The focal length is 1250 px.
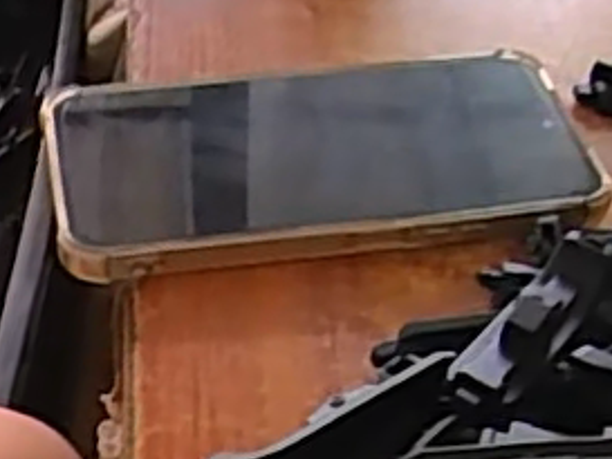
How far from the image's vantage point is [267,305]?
0.361 m

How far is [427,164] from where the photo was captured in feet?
1.284

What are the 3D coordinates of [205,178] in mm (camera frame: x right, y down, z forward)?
(-31, -16, 384)

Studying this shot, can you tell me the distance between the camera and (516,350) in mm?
313

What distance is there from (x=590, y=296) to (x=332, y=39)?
16.5 centimetres

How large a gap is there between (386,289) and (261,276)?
3.7 centimetres

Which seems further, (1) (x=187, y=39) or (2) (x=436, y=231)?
(1) (x=187, y=39)

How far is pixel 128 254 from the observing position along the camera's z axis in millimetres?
355

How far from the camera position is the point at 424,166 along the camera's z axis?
0.390m

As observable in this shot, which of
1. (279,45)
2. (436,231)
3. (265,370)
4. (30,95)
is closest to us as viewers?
(265,370)

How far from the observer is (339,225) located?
14.51 inches

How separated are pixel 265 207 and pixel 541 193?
8.6 cm

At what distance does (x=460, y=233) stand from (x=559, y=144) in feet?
0.173

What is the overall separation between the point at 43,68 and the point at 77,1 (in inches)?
2.65

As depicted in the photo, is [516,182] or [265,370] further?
[516,182]

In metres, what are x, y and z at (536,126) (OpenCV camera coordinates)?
(0.075, -0.033, 0.415)

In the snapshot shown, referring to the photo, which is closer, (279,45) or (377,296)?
(377,296)

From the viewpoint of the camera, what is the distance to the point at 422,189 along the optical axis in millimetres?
382

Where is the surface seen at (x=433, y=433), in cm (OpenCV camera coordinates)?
(3.0, 4.9, 30.1)

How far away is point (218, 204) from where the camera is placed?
0.374 metres

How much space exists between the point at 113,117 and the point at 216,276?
0.235 ft

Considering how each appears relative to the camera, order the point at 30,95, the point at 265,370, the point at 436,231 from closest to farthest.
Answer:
the point at 265,370 → the point at 436,231 → the point at 30,95

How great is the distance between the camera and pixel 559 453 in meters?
0.274
